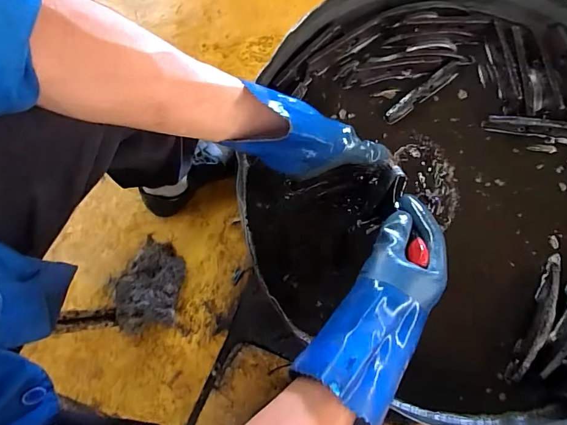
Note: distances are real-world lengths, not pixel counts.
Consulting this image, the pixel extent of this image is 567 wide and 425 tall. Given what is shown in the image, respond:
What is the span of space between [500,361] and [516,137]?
0.300 metres

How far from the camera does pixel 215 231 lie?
87.0 centimetres

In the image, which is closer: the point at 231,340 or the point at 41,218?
the point at 41,218

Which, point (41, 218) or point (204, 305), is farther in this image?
point (204, 305)

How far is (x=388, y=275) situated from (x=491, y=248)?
234mm

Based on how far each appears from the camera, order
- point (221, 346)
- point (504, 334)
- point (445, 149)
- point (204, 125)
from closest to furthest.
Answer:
point (204, 125), point (504, 334), point (445, 149), point (221, 346)

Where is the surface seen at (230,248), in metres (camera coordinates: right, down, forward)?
(-0.113, 0.078, 0.858)

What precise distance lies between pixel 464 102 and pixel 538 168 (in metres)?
0.136

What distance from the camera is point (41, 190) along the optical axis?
443mm

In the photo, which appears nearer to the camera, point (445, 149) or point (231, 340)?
point (445, 149)

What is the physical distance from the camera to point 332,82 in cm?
55.6

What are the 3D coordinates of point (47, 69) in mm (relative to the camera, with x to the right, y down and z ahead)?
(-180, -110, 317)

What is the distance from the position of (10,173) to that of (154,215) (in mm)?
478

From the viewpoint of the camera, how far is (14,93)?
0.305 metres

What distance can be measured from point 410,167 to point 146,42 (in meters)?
0.347

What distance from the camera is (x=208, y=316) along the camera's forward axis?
0.826 m

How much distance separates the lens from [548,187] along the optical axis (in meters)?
0.496

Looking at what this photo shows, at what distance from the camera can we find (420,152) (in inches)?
20.45

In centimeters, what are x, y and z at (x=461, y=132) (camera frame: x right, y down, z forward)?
(25.1, -11.3, 52.9)

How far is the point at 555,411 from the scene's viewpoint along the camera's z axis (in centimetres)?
42.1

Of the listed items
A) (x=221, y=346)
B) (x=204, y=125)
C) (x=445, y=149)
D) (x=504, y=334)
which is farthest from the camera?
(x=221, y=346)

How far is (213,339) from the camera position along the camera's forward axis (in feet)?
2.659

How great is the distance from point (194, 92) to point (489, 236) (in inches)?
15.87
